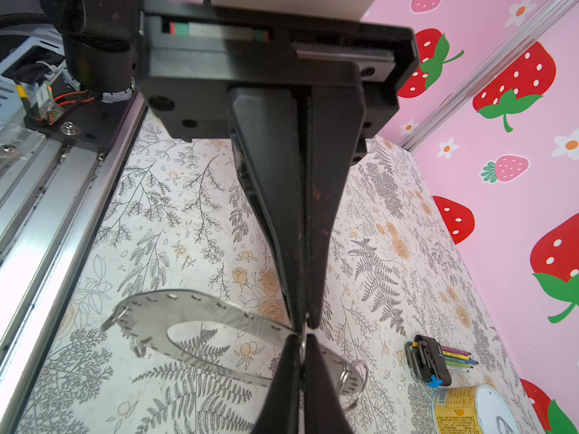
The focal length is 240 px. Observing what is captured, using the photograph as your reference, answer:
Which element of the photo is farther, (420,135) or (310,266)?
(420,135)

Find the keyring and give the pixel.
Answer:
(199,312)

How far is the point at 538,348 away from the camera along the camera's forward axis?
465 millimetres

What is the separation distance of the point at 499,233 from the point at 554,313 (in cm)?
17.5

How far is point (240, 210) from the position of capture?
334 mm

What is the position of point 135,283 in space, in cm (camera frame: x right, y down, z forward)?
(-14.3, 5.7, 23.5)

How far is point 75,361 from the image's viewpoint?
19.2 cm

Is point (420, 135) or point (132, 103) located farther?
point (420, 135)

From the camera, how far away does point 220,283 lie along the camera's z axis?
273mm

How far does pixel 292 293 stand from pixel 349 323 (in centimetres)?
27.5

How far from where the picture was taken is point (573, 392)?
41.7 centimetres

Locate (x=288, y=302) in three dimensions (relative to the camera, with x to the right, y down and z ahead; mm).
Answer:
(0, 29, 89)

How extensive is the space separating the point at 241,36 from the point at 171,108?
3.3cm

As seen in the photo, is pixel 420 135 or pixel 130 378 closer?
pixel 130 378

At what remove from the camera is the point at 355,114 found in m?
0.08

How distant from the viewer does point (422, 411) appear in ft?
1.03

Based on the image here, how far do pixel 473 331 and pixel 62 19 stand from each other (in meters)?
0.71

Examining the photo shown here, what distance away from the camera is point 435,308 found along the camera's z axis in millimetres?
434
